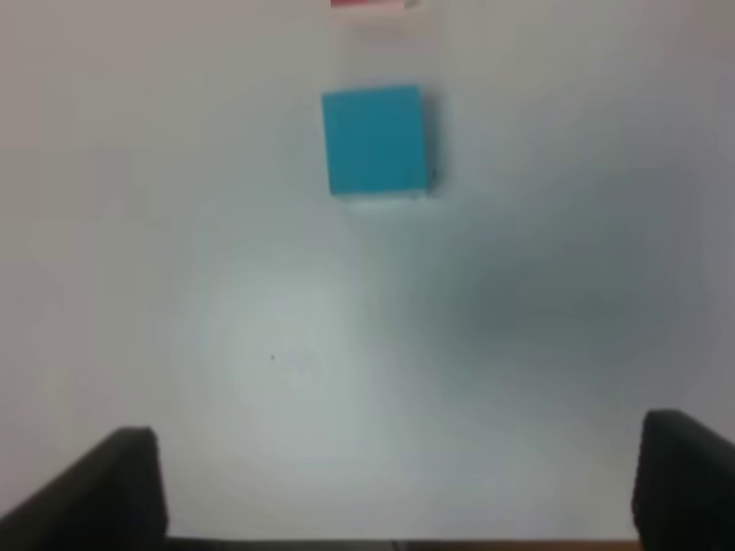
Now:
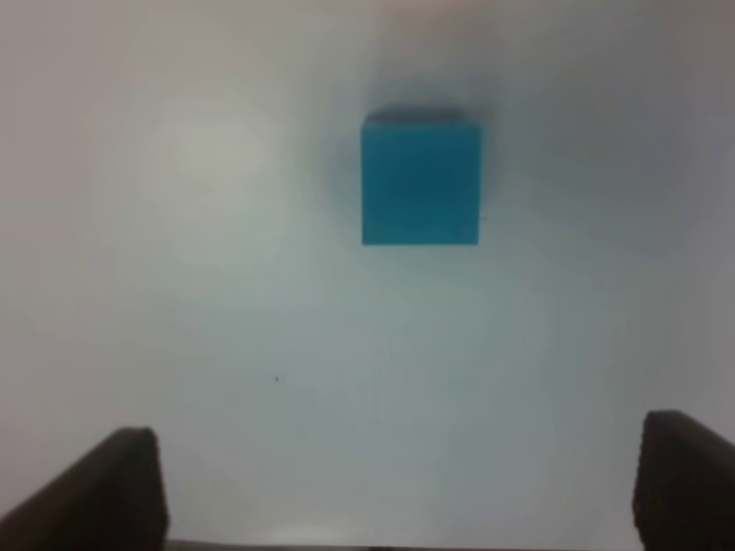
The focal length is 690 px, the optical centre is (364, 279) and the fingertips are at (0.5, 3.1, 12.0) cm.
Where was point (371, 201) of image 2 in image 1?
[333, 156]
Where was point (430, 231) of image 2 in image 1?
[384, 178]
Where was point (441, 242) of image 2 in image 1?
[394, 188]
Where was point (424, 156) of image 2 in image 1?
[374, 115]
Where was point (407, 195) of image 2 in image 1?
[362, 149]
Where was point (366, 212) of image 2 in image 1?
[330, 166]
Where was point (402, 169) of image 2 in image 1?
[357, 127]
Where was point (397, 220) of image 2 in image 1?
[356, 171]
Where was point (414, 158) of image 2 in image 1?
[366, 117]
